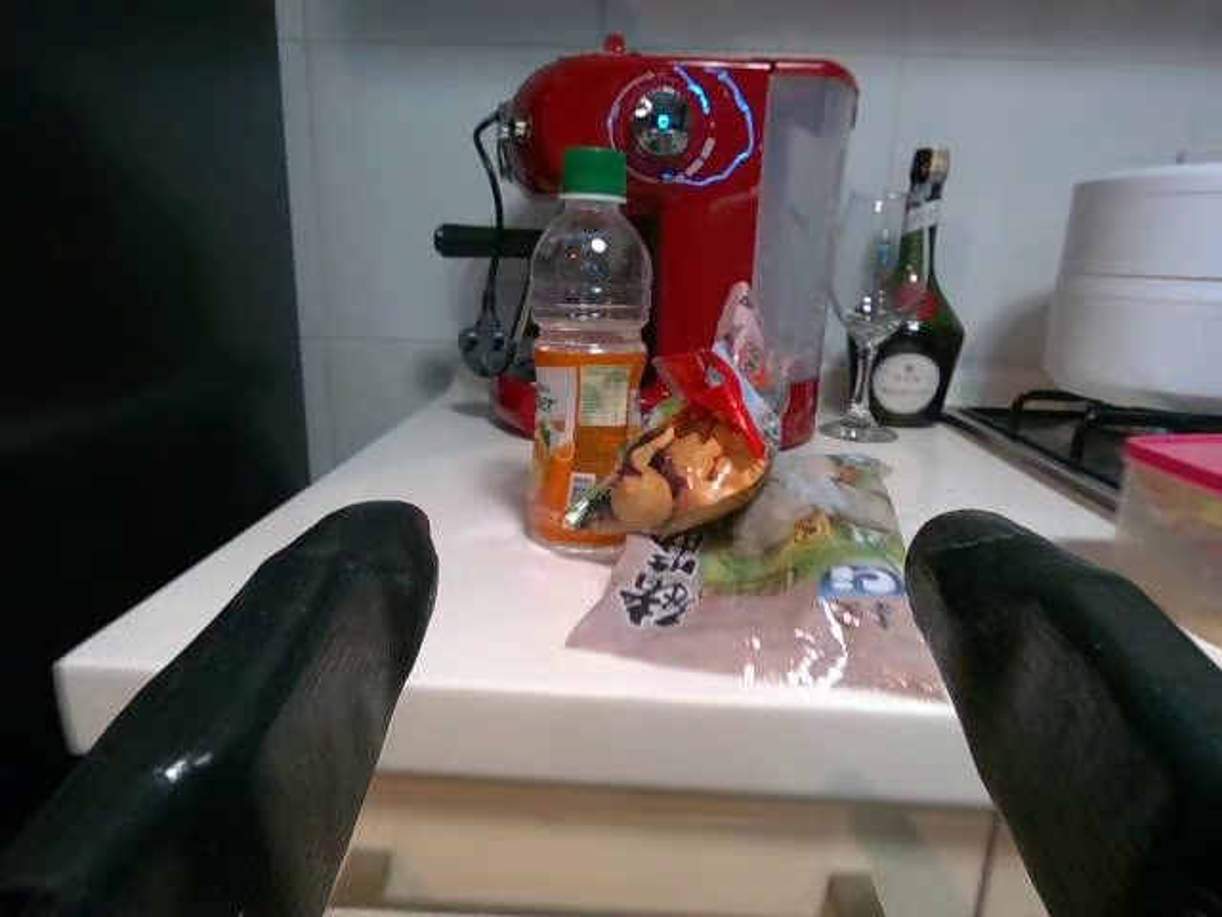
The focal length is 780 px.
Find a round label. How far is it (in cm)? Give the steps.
Position in the image: (905, 381)
Opposite edges: (873, 383), (938, 383)
Apparent span = 938 - 873 = 65 px
Actual span ≈ 5.8 cm
Distance from the camera = focal length · actual span / apparent span = 780 · 5.8 / 65 = 69.6 cm
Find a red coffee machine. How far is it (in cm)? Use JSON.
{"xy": [732, 142], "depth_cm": 55.5}
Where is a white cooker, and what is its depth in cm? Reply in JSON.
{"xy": [1135, 323], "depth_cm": 58.7}
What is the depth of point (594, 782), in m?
0.277
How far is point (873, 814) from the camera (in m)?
0.292
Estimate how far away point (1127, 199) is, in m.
0.583
